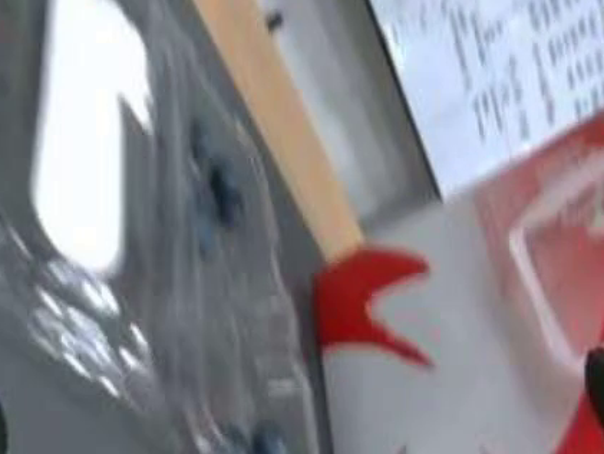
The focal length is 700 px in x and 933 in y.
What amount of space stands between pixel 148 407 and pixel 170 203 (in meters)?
0.109

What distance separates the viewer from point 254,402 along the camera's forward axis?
1.166 feet

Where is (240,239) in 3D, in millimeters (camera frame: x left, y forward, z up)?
(37, 422, -6)

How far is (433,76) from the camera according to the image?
3139 mm

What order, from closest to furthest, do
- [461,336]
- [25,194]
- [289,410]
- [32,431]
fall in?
[32,431]
[25,194]
[289,410]
[461,336]

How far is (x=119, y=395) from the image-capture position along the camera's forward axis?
0.809 feet

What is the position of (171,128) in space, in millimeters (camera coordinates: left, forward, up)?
(74, 398, 41)

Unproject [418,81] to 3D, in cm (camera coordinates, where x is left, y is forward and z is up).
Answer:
(-48.5, 314.1, 45.5)

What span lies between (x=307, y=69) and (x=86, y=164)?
312.6 cm

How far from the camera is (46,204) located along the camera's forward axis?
22.8 cm

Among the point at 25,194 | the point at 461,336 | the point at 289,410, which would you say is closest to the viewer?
the point at 25,194

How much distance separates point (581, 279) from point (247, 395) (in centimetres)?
23.0

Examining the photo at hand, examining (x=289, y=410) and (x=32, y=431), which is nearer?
(x=32, y=431)

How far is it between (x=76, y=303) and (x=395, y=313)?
0.325 meters

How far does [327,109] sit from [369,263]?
9.525 feet

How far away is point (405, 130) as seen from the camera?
3535mm

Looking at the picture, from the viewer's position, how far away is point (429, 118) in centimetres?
325.1

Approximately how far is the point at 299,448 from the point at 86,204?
189 mm

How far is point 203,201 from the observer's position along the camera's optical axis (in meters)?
0.400

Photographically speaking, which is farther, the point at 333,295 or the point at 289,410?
the point at 333,295

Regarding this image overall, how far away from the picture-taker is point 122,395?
0.248 metres

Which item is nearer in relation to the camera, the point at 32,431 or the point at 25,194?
the point at 32,431

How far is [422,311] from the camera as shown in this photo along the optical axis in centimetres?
51.9
